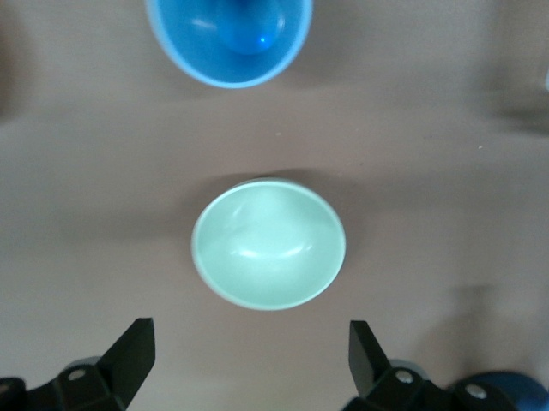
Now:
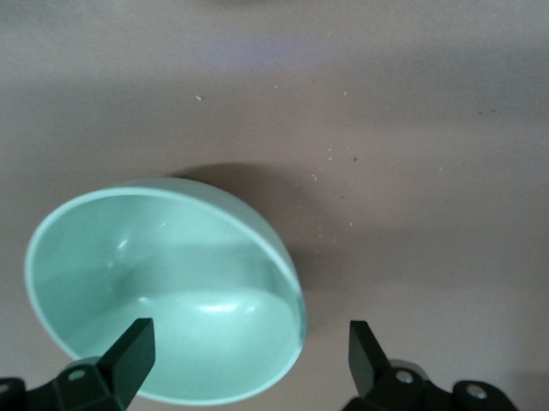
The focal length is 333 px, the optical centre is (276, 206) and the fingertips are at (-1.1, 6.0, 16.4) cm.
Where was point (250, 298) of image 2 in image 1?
[307, 241]
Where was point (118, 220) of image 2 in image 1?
[235, 199]
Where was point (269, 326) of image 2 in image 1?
[321, 255]
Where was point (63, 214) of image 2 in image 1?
[213, 206]
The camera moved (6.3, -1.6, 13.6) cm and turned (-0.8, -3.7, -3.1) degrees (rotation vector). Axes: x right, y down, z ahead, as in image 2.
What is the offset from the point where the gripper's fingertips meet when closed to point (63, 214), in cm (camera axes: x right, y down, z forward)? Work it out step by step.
Match in image 1: (213, 206)
Lens distortion: small
Without the rotation = (213, 206) rotated by (0.8, 3.7, 3.1) degrees = (235, 199)
Shift in x = 235 − 63 = 172 px
Pixels from centre = 235 − 276 = -41 px
Depth = (focal length × move right − pixels from centre × move ahead) ÷ shift = (333 × 6.3 − (-41) × 13.6) ÷ 172 = (2097.9 − (-557.6)) ÷ 172 = 2655.5 ÷ 172 = 15.4 cm
Right of the camera ≈ -10.0 cm
Down from the camera ≈ 0.4 cm
Offset = (right, down, depth) − fingertips = (-10.0, 0.4, 15.4) − (-1.1, 6.0, 16.4) = (-8.9, -5.6, -1.0) cm
Is that point where the fingertips would close? no
